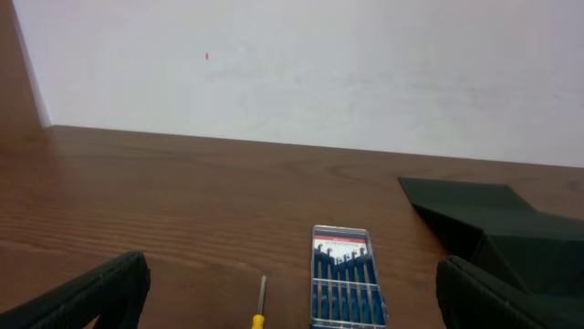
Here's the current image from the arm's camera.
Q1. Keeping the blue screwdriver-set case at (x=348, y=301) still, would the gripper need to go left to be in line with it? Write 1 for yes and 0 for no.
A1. 0

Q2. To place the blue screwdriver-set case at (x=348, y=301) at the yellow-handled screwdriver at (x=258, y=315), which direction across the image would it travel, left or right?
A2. Left.

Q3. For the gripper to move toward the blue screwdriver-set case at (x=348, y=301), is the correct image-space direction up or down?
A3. Down.

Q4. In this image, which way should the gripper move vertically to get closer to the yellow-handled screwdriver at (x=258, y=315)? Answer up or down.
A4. Down.

